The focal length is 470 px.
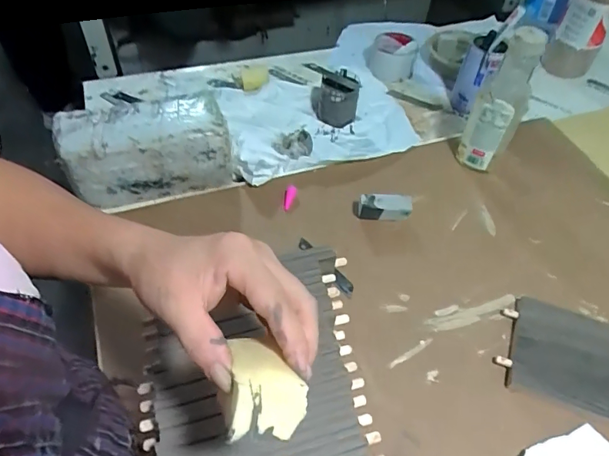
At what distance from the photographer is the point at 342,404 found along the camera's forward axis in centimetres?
37.3

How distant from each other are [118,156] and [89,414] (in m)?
0.338

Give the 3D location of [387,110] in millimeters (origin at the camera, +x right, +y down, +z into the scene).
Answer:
(139, -195, 778)

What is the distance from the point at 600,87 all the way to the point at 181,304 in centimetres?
98.0

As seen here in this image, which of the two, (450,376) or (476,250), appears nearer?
(450,376)

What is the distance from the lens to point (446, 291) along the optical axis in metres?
0.567

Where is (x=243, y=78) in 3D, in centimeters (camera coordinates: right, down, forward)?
(-11.0, -26.8, 84.1)

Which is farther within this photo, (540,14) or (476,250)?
(540,14)

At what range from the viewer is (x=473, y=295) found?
567 millimetres

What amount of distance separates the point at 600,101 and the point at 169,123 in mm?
846

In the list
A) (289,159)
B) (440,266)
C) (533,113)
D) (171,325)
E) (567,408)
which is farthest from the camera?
(533,113)

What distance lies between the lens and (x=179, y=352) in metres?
0.386

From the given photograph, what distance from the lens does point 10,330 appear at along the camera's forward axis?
0.242 metres

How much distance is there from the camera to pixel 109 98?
80.3 cm

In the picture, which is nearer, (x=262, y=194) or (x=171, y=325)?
(x=171, y=325)

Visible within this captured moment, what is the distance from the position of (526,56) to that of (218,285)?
0.496m

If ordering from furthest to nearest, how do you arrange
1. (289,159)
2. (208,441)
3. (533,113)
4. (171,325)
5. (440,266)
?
1. (533,113)
2. (289,159)
3. (440,266)
4. (208,441)
5. (171,325)

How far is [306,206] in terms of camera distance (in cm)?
64.8

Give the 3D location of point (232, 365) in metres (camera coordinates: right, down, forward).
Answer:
(-0.039, 0.075, 0.255)

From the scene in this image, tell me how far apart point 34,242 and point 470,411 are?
437 mm

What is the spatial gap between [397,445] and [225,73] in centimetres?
69.4

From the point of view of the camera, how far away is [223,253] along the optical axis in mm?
277

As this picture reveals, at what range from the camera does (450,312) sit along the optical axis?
552mm
